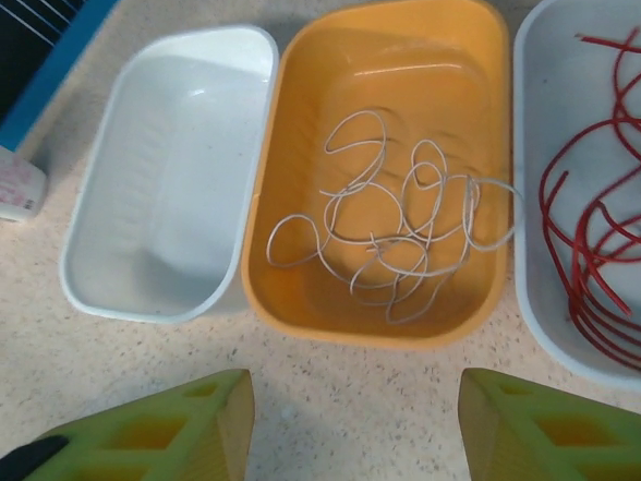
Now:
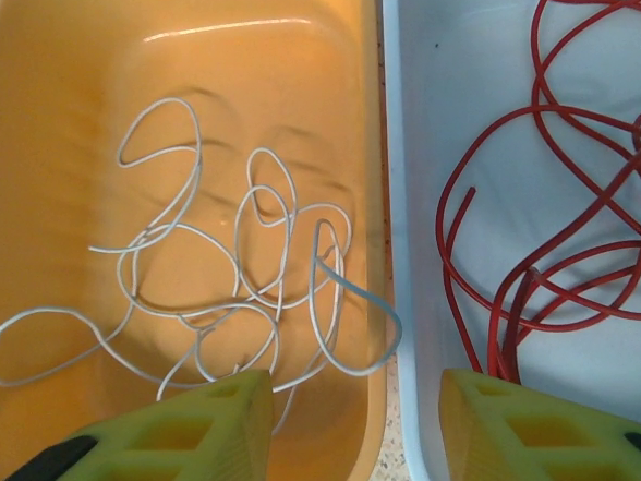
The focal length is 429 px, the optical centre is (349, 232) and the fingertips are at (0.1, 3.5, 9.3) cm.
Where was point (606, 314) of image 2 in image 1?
out of view
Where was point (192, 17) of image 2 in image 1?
[379, 63]
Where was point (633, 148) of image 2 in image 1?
out of view
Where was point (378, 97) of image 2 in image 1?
[508, 106]
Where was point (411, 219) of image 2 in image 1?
[526, 185]
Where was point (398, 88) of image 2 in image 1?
[521, 104]
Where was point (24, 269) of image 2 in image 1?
[279, 201]
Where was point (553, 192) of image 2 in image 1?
[625, 175]
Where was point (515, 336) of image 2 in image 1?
[593, 262]
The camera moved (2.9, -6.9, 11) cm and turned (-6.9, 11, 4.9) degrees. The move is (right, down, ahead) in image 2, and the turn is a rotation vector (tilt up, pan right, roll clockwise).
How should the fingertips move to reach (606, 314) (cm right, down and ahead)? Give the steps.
Match in image 1: out of view, so can't triangulate
Estimated depth ≈ 17.6 cm
Right of the camera ≈ 10.7 cm
Down from the camera ≈ 3.4 cm
From the fingertips = (right, down, depth) - fingertips = (10.7, 3.4, 17.6) - (0.1, 3.5, 9.3) = (10.6, -0.1, 8.3) cm
Between the fingers? no
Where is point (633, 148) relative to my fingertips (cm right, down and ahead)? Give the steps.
Match in image 1: out of view, so can't triangulate
Estimated depth ≈ 19.2 cm
Right of the camera ≈ 12.9 cm
Down from the camera ≈ -3.8 cm
From the fingertips = (right, down, depth) - fingertips = (12.9, -3.8, 19.2) - (0.1, 3.5, 9.3) = (12.8, -7.3, 9.9) cm
Between the fingers? no
